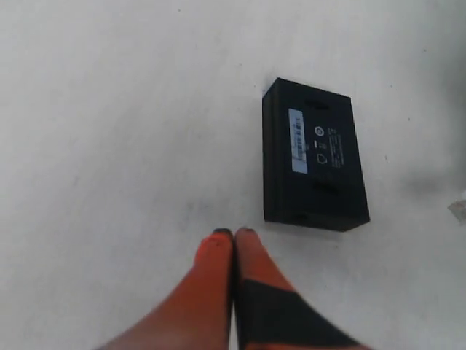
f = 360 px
Looking down the gripper's axis, the fingertips are behind the black network box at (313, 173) by 7.7 cm.
Measured sideways from the fingers, the position of the black network box is 4.2 cm right.
